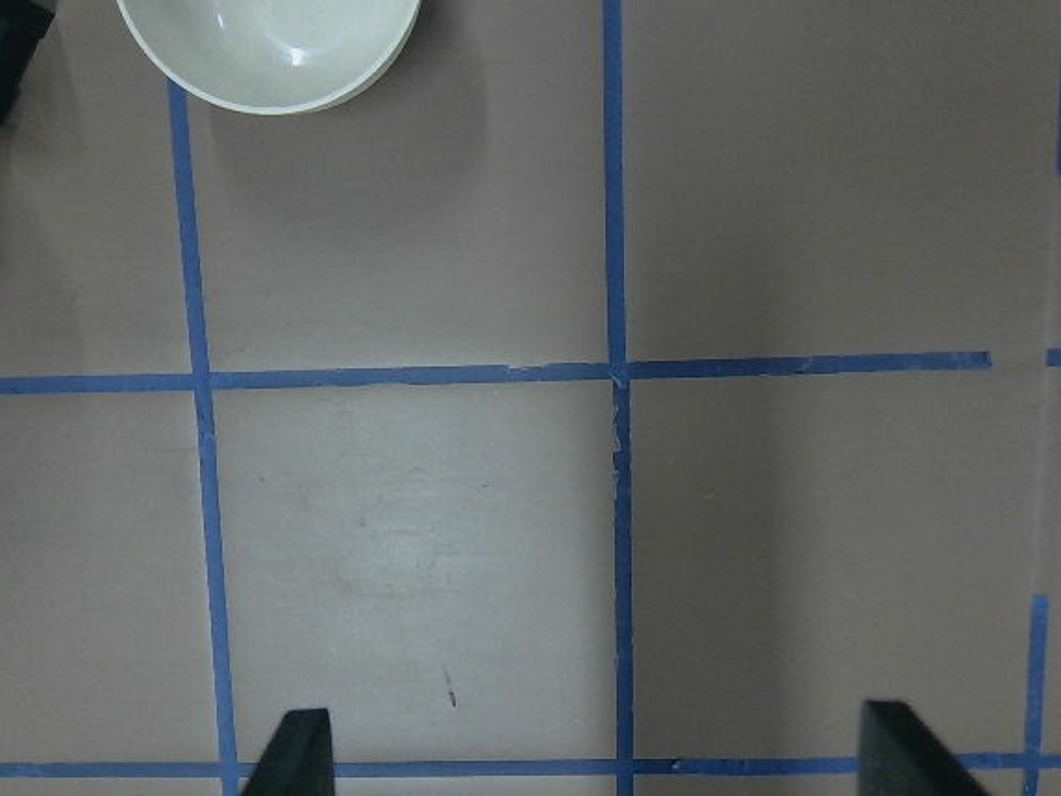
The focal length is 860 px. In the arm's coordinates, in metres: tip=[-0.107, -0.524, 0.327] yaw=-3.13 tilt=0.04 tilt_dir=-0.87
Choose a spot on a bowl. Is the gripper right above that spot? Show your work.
Bowl: pixel (256, 39)
Spot straight below the gripper: (563, 464)
Error right in the image ≈ -0.163 m
Error up in the image ≈ 0.238 m
Image right, in the arm's axes = (cos(yaw), sin(yaw)) = (cos(-3.13), sin(-3.13)) = (-1.000, -0.012)
Image up, in the arm's axes = (-sin(yaw), cos(yaw)) = (0.012, -1.000)
Move = error right * image right + error up * image up = -0.163 * (-1.000, -0.012) + 0.238 * (0.012, -1.000) = (0.166, -0.236) m
Goal = tip + move = (-0.107, -0.524) + (0.166, -0.236) = (0.059, -0.760) m
Distance to move = sqrt(0.166^2 + (-0.236)^2) = 0.289 m
Lined up (within 0.02 m)? 0.289 >= 0.02, so no
